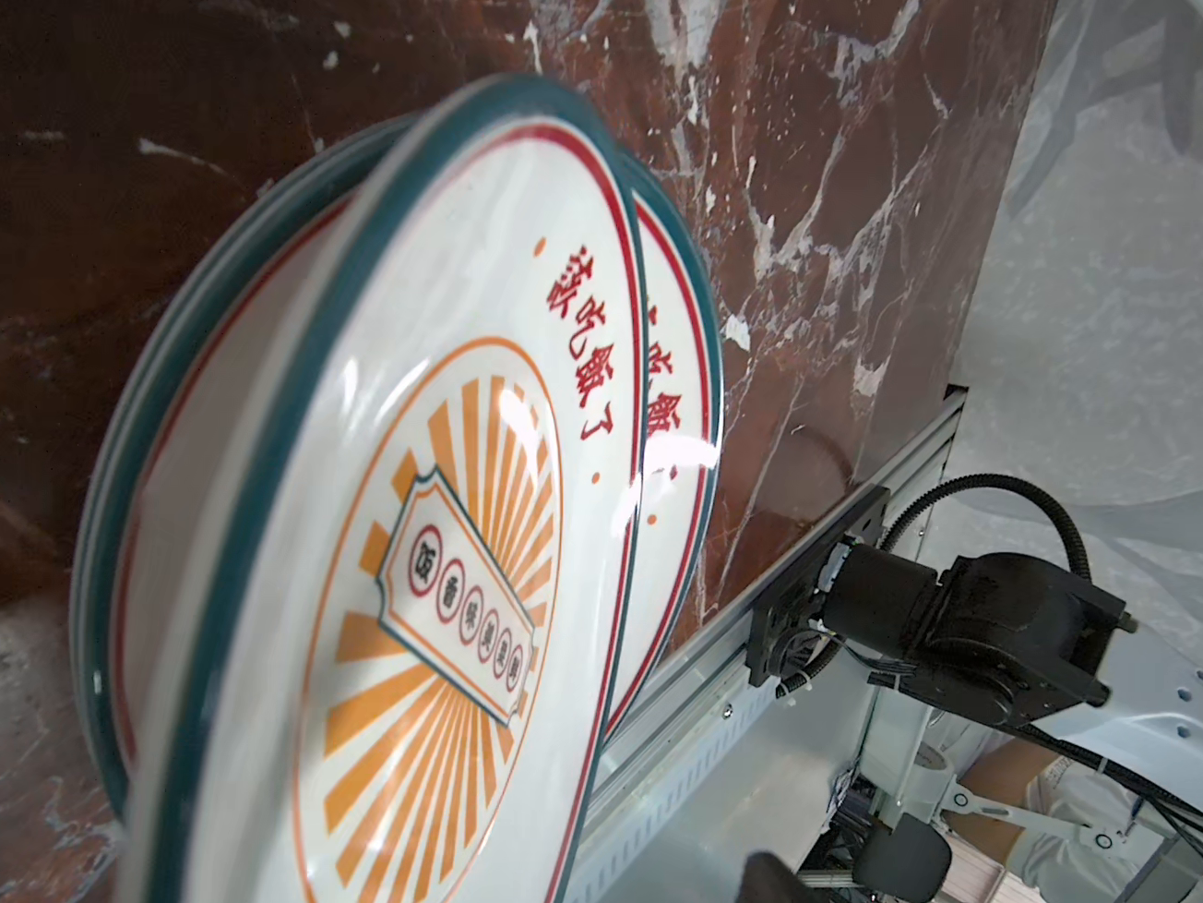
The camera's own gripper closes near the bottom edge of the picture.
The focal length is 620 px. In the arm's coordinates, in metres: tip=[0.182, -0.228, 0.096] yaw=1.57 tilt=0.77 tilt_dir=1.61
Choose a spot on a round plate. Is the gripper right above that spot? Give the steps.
Round plate: pixel (461, 708)
Going straight down, the gripper lands at: (249, 639)
Error right in the image ≈ 0.025 m
Error up in the image ≈ -0.005 m
Image right, in the arm's axes = (cos(yaw), sin(yaw)) = (cos(1.57), sin(1.57)) = (0.001, 1.000)
Image up, in the arm's axes = (-sin(yaw), cos(yaw)) = (-1.000, 0.001)
Move = error right · image right + error up · image up = 0.025 · (0.001, 1.000) + (-0.005) · (-1.000, 0.001) = (0.005, 0.025) m
New position = tip + move = (0.182, -0.228) + (0.005, 0.025) = (0.187, -0.203) m
Length of the move = √(0.005² + 0.025²) = 0.025 m
Lined up (within 0.02 m)? 0.025 ≥ 0.02, so no
